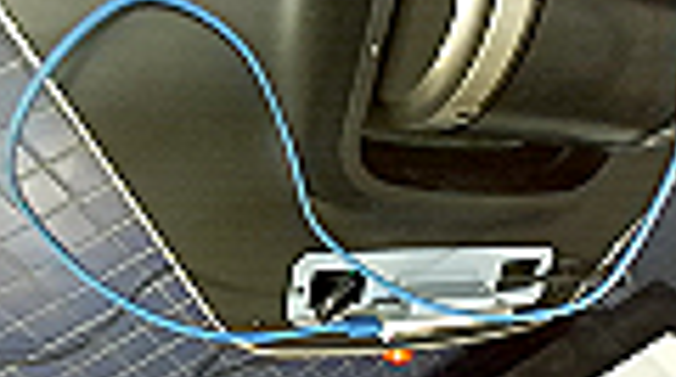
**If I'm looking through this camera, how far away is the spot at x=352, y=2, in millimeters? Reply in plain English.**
Depth: 248 millimeters.

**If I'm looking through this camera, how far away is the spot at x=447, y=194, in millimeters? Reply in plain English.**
Depth: 305 millimeters.

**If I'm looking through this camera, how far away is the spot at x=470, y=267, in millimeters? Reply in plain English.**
Depth: 361 millimeters.

